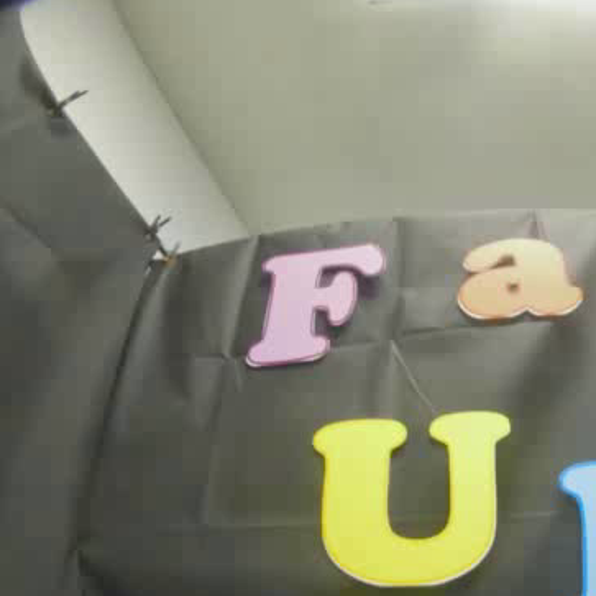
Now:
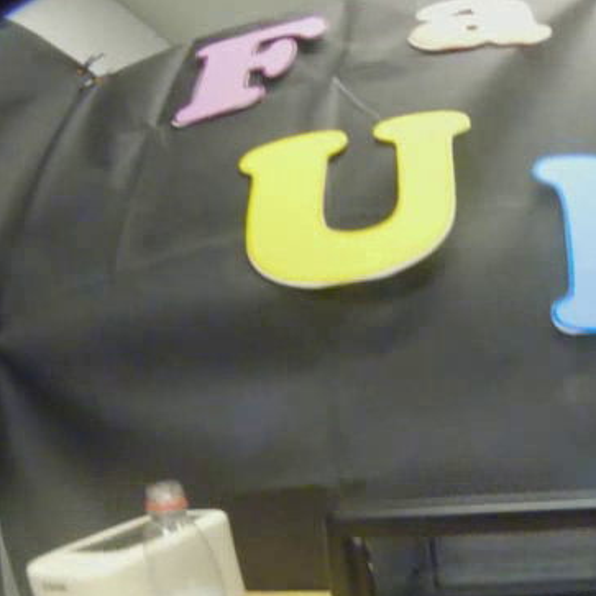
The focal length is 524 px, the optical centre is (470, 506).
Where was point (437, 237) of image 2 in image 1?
[481, 554]
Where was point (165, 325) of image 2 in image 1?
[250, 588]
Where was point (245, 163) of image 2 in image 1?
[318, 440]
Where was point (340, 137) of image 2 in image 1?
[400, 429]
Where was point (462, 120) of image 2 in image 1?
[503, 423]
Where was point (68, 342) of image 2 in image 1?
[156, 578]
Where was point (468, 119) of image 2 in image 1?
[508, 421]
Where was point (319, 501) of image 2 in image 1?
out of view
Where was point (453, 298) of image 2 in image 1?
out of view
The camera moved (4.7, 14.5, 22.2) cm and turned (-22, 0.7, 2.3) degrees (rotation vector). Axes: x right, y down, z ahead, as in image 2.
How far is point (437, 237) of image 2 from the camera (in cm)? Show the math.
Same point in image 1: (481, 554)
Lens distortion: too large to triangulate
Estimated depth ≈ 60.4 cm
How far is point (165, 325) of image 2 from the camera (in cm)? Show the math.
Same point in image 1: (250, 588)
Lens distortion: too large to triangulate
Estimated depth ≈ 62.2 cm
